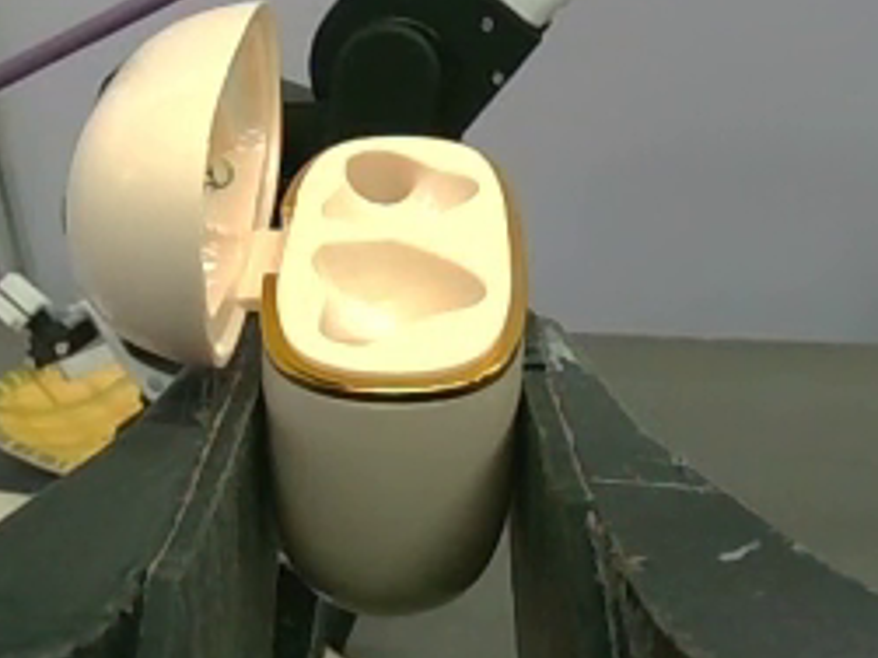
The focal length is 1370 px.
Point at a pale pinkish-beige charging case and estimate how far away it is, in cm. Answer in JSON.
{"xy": [386, 295], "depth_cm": 12.2}
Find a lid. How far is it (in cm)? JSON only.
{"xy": [176, 159], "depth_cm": 11.2}
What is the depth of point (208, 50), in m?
0.128
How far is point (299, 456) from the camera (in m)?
0.114
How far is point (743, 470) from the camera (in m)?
0.652
